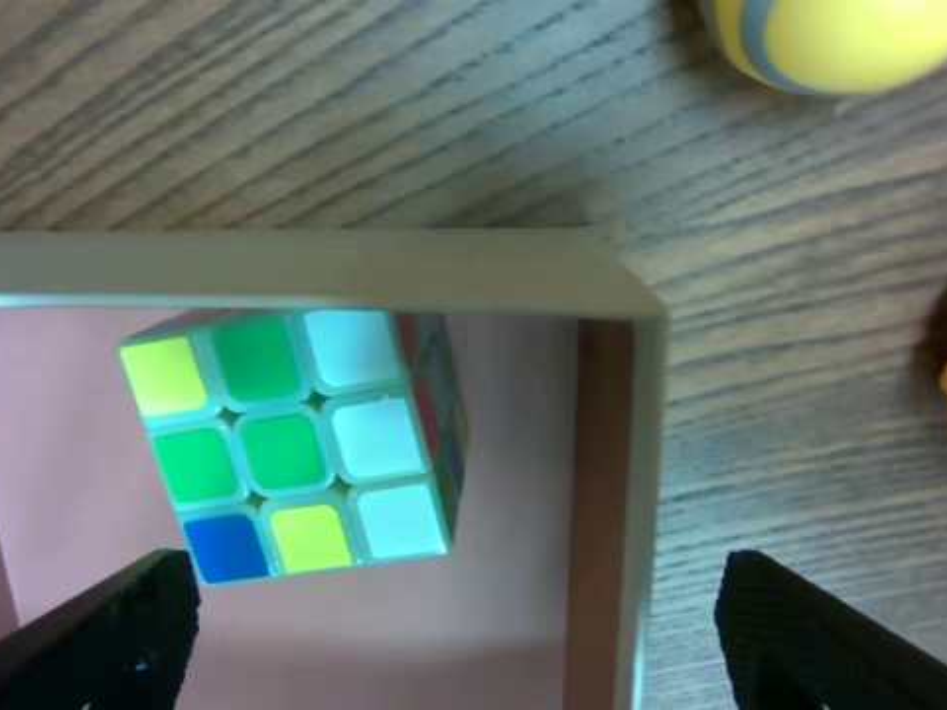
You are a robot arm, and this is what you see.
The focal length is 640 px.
If you listed the objects in the order a Hebrew reader scans a line, which comes last, the coloured puzzle cube @ (300, 401) or the yellow-green ball @ (813, 46)?
Answer:
The coloured puzzle cube
Sliding the yellow-green ball @ (813, 46) straight sideways in the image until it meets the coloured puzzle cube @ (300, 401), which direction would it travel: left or right?
Answer:
Left
